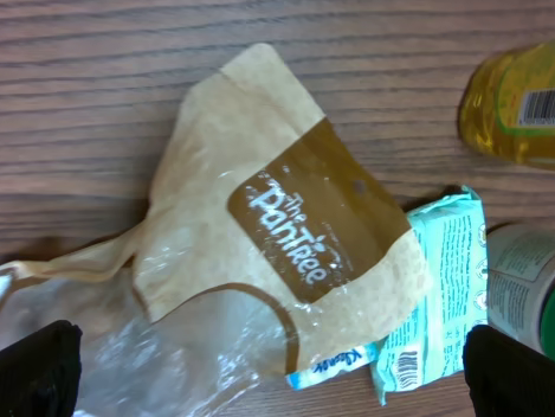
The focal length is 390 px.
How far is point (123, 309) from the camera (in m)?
0.146
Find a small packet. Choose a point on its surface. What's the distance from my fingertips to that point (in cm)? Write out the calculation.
Where the fingertips would meet: pixel (279, 343), depth: about 9.5 cm
Small packet: pixel (419, 358), depth: about 21.9 cm
Forward = object depth - fingertip depth = 21.9 - 9.5 = 12.4 cm
Right of the fingertips: about 8.0 cm
Down from the fingertips: about 5.5 cm
Straight-line distance = sqrt(forward^2 + right^2 + down^2) = sqrt(12.4^2 + 8.0^2 + 5.5^2) = 15.7 cm
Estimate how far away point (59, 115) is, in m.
0.182
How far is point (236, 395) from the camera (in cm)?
18.1
